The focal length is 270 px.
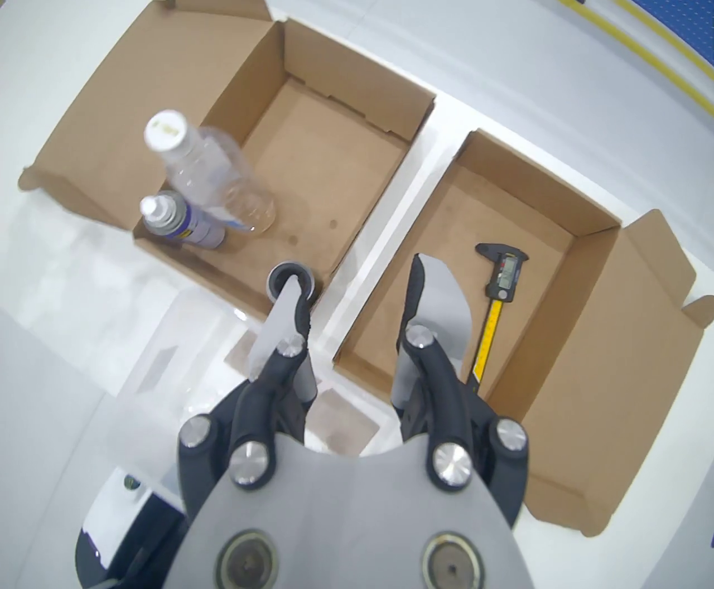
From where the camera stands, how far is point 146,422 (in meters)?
0.305

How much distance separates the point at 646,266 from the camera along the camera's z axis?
0.316m

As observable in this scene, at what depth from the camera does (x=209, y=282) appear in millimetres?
284

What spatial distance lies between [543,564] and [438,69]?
166.2 centimetres

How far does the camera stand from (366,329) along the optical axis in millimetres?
347

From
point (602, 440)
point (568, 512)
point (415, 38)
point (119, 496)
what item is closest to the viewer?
point (568, 512)

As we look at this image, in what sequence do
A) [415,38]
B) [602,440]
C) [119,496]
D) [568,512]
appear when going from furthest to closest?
[415,38]
[119,496]
[602,440]
[568,512]

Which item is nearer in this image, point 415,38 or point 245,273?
point 245,273

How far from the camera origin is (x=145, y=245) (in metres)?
0.283

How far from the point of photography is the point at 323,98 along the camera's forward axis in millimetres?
360

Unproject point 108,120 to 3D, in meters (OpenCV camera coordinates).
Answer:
(-0.334, -0.221, 0.329)

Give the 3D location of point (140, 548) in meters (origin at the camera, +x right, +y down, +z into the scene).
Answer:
(-0.595, 0.729, 0.644)

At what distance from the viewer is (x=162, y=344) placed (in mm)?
257

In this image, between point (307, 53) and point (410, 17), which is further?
point (410, 17)

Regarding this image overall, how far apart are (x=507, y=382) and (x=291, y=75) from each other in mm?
503

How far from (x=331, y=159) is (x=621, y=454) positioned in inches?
22.84

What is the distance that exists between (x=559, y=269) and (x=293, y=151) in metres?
0.394

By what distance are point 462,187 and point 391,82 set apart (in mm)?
157

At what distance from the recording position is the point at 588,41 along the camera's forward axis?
4.095ft

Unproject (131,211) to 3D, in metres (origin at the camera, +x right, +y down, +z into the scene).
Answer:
(-0.255, -0.083, 0.290)

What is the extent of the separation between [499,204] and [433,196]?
0.300ft

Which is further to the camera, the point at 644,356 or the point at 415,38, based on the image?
the point at 415,38

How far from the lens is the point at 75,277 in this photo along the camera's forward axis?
345 millimetres
